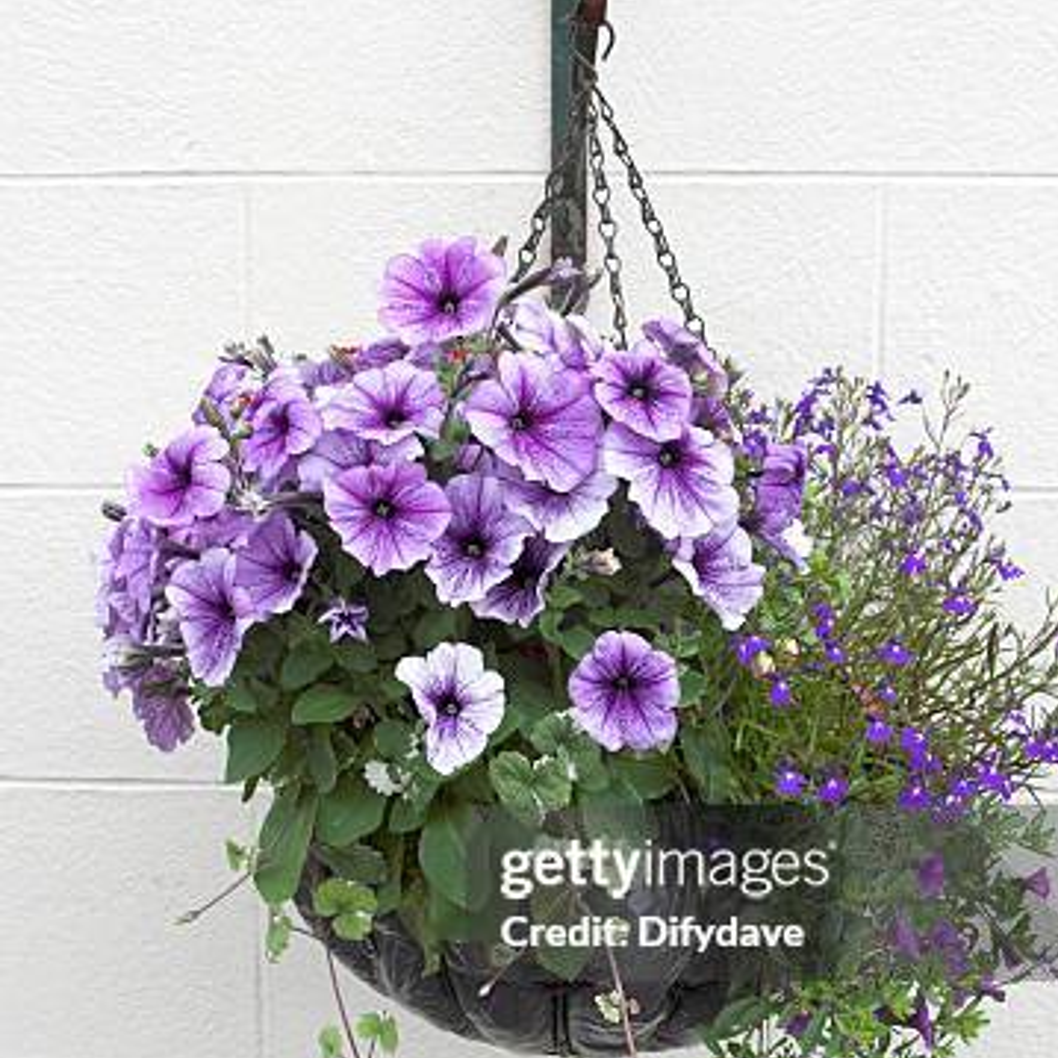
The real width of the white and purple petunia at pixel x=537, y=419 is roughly 0.08 m.
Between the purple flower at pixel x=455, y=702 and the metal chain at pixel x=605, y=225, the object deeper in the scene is the metal chain.
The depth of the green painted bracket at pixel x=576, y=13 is 1.98 m.
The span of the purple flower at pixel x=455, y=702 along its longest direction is 0.07 m.
